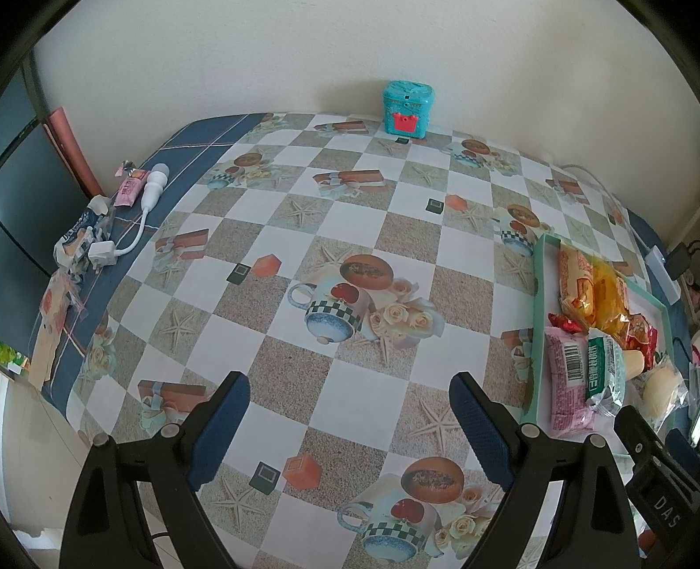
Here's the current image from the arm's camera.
Looking at this photo, what's the depth of the spot at (352, 251) (centimeters)? Reply in plain English. -> Roughly 28.3 cm.
Estimate the distance from the camera to the spot at (464, 226). (Unit: centimeters) Reply in plain English. -> The depth is 29.9 cm.
Depth to the small teal box @ (408, 108), please. (Unit: centimeters) Reply in plain English. -> 36.1 cm from the camera.
dist the small teal box @ (408, 108) to the spot at (559, 386) (centimeters)? Reply in plain English. -> It's about 42.3 cm.
